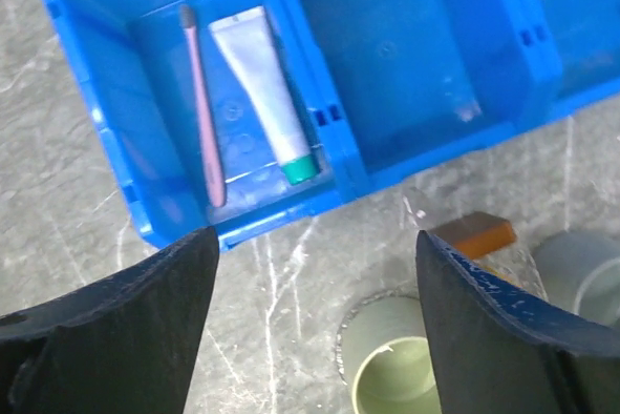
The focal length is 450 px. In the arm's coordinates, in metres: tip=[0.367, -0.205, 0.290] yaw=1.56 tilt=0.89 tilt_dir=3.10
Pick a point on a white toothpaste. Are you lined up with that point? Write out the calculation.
White toothpaste: at (241, 32)
Where the gripper would land if lowered vertically: (318, 209)
Error right in the picture ≈ -0.070 m
Error up in the picture ≈ 0.155 m
Picture right, in the arm's axes = (cos(yaw), sin(yaw)) = (cos(1.56), sin(1.56)) = (0.011, 1.000)
Picture up, in the arm's axes = (-sin(yaw), cos(yaw)) = (-1.000, 0.011)
Move = error right × picture right + error up × picture up = -0.070 × (0.011, 1.000) + 0.155 × (-1.000, 0.011) = (-0.156, -0.068) m
Target = tip + move = (0.367, -0.205) + (-0.156, -0.068) = (0.211, -0.273) m
Distance to move = √((-0.156)² + (-0.068)²) = 0.170 m
Lined up (within 0.02 m)? 0.170 ≥ 0.02, so no
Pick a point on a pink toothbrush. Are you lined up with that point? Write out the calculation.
Pink toothbrush: at (213, 173)
Where the gripper would land if lowered vertically: (318, 209)
Error right in the picture ≈ -0.095 m
Error up in the picture ≈ 0.030 m
Picture right, in the arm's axes = (cos(yaw), sin(yaw)) = (cos(1.56), sin(1.56)) = (0.011, 1.000)
Picture up, in the arm's axes = (-sin(yaw), cos(yaw)) = (-1.000, 0.011)
Move = error right × picture right + error up × picture up = -0.095 × (0.011, 1.000) + 0.030 × (-1.000, 0.011) = (-0.031, -0.095) m
Target = tip + move = (0.367, -0.205) + (-0.031, -0.095) = (0.336, -0.300) m
Distance to move = √((-0.031)² + (-0.095)²) = 0.100 m
Lined up (within 0.02 m)? 0.100 ≥ 0.02, so no
